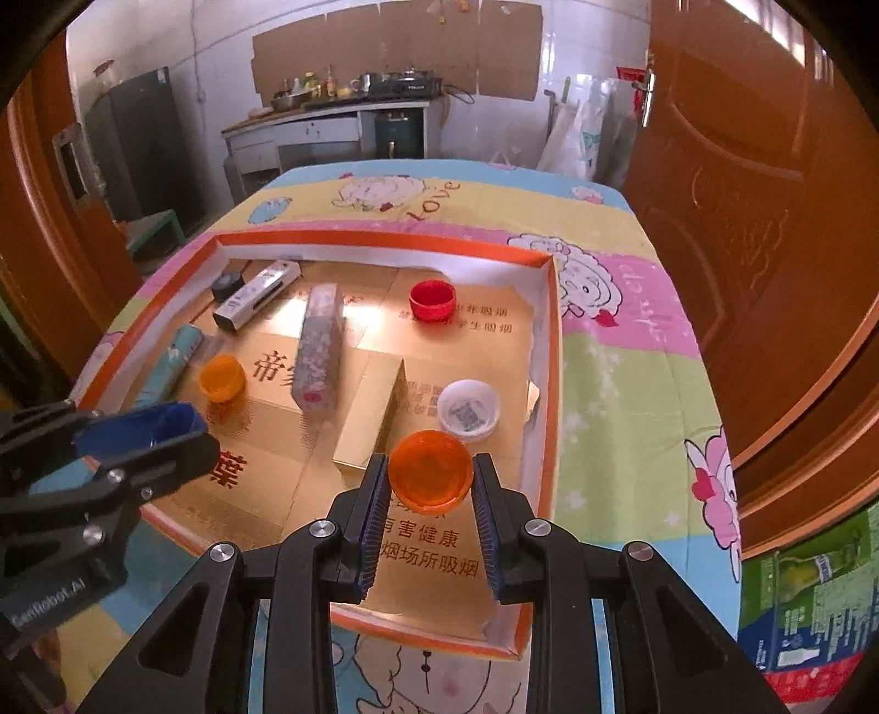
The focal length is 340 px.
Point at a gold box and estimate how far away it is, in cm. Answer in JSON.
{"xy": [367, 420], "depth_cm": 15.2}
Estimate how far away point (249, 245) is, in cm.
25.8
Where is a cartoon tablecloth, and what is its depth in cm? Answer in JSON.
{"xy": [621, 351], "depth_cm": 20.5}
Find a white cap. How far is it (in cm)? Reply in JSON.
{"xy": [467, 410], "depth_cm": 16.2}
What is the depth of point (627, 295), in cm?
24.2
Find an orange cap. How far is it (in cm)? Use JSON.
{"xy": [431, 475], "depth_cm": 11.6}
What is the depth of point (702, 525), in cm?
12.9
